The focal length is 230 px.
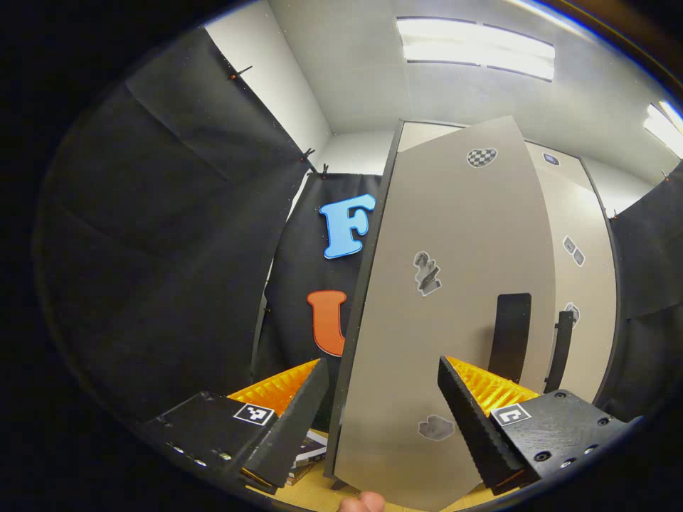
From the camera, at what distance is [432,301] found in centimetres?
26.5

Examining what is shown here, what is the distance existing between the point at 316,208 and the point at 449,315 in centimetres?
98.0

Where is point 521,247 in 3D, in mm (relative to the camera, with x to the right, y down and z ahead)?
(201, -12, 199)

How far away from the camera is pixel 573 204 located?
250 mm

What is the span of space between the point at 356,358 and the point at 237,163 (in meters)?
0.802

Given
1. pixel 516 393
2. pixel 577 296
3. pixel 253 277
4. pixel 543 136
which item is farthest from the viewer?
pixel 543 136

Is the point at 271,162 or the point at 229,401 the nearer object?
the point at 229,401

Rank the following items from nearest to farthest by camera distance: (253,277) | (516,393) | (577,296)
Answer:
1. (516,393)
2. (577,296)
3. (253,277)

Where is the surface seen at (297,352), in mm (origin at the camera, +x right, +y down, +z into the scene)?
(-203, 453, 870)

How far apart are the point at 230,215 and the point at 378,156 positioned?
152.4 centimetres

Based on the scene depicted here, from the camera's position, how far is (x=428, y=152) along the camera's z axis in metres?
0.362

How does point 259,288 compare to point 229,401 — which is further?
point 259,288

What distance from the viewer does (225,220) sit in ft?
2.375

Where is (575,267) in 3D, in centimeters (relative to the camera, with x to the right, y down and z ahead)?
(36.5, 2.0, 21.4)

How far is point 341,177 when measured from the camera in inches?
46.27

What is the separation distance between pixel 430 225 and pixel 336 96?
80.65 inches

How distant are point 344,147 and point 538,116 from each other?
6.139 ft

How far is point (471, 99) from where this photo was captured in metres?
1.218

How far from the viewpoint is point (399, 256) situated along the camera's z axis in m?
0.325

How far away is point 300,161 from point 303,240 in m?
0.488

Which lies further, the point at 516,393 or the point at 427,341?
the point at 427,341

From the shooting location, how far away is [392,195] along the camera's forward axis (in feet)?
1.258

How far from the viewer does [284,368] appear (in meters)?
0.852
